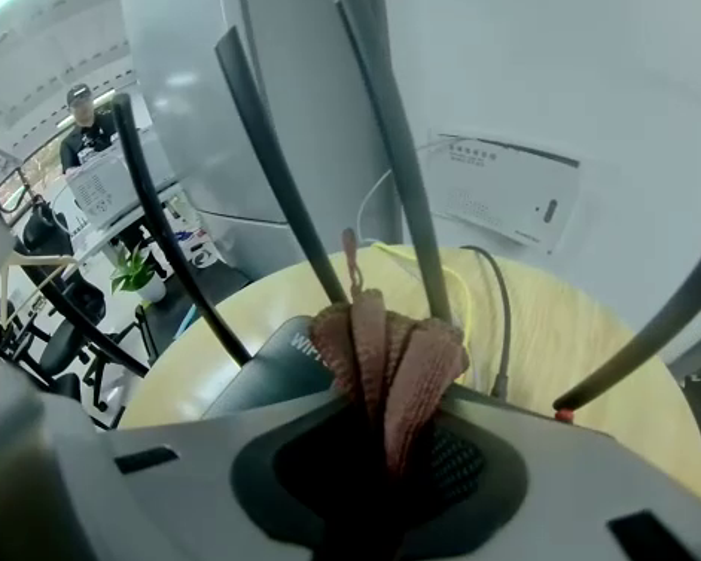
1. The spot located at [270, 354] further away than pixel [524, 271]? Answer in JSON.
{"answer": false}
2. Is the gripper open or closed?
Closed on a cloth
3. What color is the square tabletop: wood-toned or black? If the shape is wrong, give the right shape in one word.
Round
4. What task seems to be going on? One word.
Wiping
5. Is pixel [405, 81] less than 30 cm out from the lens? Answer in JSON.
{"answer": false}
